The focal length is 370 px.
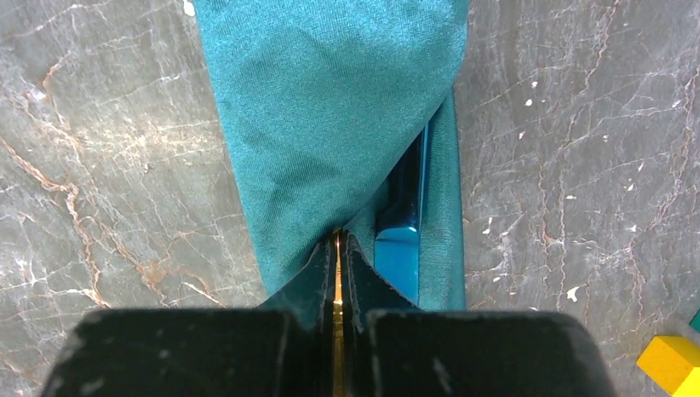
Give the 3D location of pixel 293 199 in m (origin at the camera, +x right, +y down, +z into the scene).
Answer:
(-0.020, 0.000, 0.129)

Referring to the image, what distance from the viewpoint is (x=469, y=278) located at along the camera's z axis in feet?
0.614

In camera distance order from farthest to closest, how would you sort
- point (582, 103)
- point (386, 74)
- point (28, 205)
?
1. point (582, 103)
2. point (28, 205)
3. point (386, 74)

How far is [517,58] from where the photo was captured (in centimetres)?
14.4

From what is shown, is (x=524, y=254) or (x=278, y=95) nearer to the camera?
(x=278, y=95)

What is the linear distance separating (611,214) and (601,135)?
4.6cm

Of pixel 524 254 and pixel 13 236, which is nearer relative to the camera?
pixel 13 236

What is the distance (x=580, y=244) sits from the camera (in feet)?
0.626

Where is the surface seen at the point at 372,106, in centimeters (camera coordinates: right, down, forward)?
(0.7, -2.9, 11.6)

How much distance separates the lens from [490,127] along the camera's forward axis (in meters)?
0.154

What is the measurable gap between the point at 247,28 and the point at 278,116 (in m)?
0.026

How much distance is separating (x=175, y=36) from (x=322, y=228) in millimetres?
81

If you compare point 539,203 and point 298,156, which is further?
point 539,203

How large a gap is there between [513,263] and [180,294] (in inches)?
6.36

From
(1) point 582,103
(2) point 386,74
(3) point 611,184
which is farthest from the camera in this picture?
(3) point 611,184

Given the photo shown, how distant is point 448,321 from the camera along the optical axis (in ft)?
0.109

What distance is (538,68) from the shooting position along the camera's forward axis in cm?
14.7

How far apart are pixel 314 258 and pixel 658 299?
0.742ft

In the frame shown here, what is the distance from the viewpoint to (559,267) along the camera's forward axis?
195 mm

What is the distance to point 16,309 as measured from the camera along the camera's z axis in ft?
0.494

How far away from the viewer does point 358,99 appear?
11.5cm

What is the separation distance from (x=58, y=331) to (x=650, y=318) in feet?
1.051

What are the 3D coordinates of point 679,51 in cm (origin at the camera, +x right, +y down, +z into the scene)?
(13.7, -6.1, 15.5)
